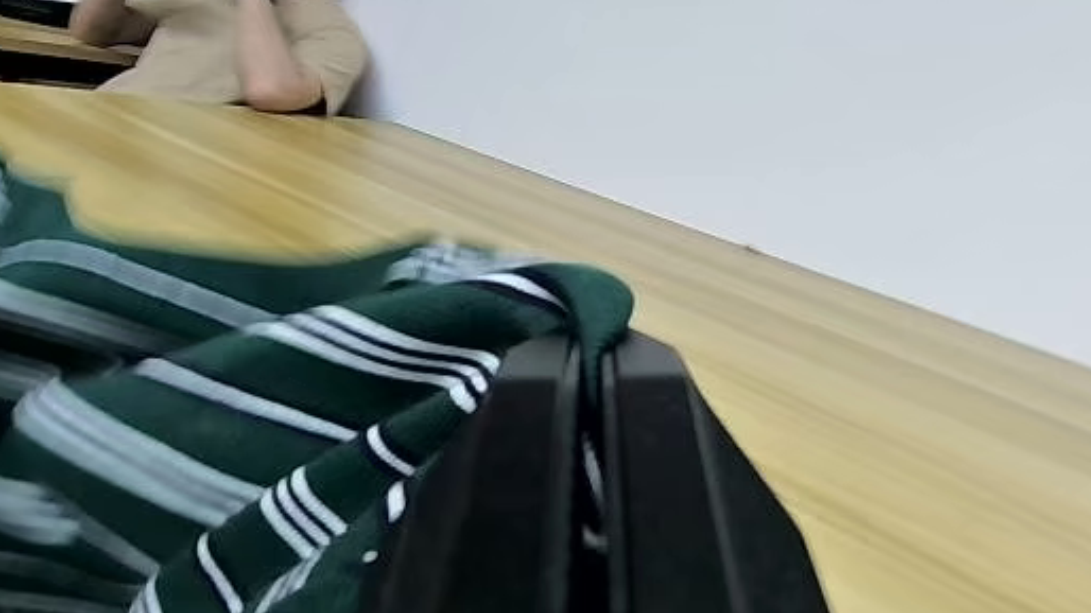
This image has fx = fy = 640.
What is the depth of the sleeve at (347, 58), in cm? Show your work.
Real size ≈ 9.6 cm
Opposite edges: (317, 77), (366, 47)
Size in the image = √((366 - 317)² + (77 - 47)²) = 57 px
Distance = focal length × real size / size in the image = 640 × 9.6 / 57 = 107.8 cm
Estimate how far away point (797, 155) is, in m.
0.743
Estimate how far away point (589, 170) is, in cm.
88.8
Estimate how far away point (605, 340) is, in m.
0.087
